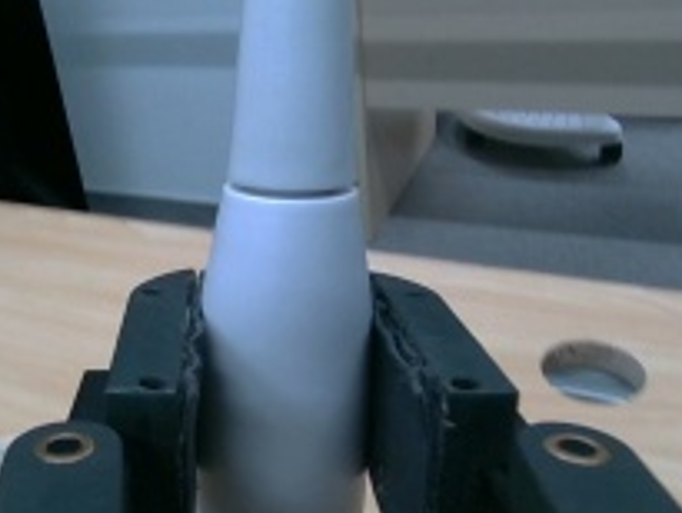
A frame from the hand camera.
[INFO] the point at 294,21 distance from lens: 8 centimeters
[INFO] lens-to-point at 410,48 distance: 142 centimeters
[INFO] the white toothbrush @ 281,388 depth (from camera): 9 centimeters
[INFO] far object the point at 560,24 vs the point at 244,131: the point at 560,24
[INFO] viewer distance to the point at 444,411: 8 centimeters
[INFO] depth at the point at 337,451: 9 centimeters
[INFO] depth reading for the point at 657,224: 165 centimeters
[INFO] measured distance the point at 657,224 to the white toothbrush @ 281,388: 170 centimeters
